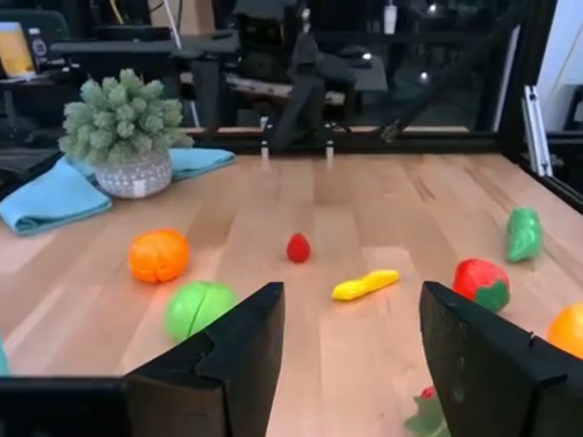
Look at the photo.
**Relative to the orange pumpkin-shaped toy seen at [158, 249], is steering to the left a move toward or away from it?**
toward

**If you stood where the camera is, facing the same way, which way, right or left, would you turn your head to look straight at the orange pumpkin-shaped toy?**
left

